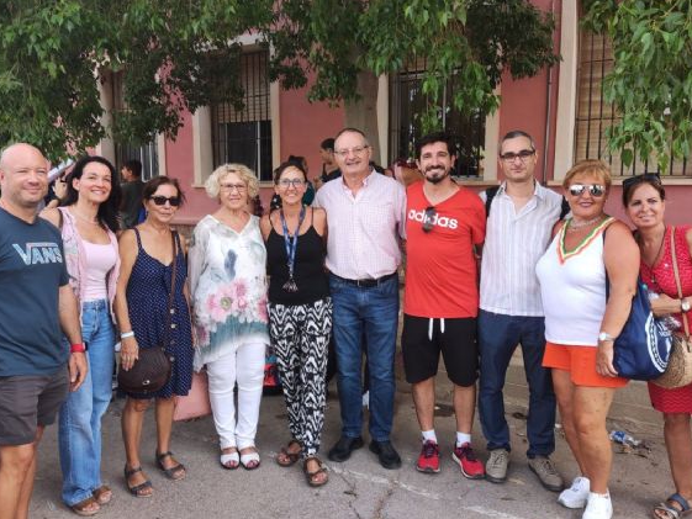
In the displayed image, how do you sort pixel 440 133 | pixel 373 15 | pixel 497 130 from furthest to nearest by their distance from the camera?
pixel 497 130, pixel 373 15, pixel 440 133

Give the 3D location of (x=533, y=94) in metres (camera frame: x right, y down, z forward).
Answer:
(2.50, -2.20, 7.77)

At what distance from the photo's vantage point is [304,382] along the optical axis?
3541 mm

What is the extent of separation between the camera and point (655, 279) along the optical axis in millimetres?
2883

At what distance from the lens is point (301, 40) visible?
6533 mm

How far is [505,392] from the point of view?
15.9ft

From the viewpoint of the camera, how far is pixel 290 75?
7491 millimetres

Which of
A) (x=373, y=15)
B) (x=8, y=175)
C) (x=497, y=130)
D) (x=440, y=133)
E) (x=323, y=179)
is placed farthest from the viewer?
(x=497, y=130)

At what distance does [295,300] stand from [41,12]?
2.91m

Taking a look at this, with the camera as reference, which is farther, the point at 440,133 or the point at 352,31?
the point at 352,31

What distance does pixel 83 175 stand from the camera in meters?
3.00

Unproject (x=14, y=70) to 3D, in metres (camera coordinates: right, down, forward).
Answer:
(-2.66, -1.51, 4.55)

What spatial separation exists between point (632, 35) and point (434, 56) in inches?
55.6

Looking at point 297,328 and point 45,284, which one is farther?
point 297,328

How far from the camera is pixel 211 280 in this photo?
341 centimetres

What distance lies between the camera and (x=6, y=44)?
434 centimetres

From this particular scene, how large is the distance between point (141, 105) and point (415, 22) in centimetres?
495

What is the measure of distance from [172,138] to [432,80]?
17.2 feet

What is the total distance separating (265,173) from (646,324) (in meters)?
8.54

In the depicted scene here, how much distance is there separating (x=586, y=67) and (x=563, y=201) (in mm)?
5208

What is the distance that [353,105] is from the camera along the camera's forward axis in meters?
6.05

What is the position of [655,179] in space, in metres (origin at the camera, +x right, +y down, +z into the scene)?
(1.50, -0.39, 2.85)

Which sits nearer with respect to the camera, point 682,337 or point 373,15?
point 682,337
